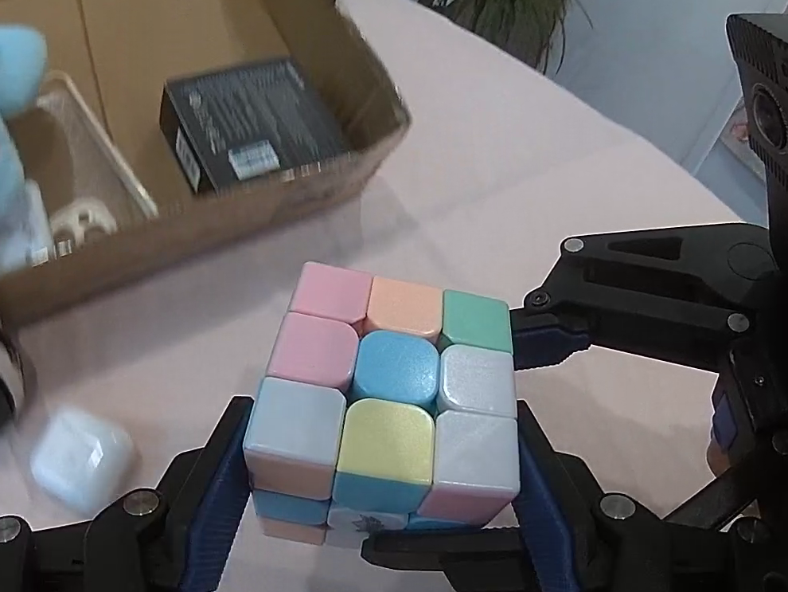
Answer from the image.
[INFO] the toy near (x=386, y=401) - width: 5.7 centimeters
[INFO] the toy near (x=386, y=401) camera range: 10.4 centimeters
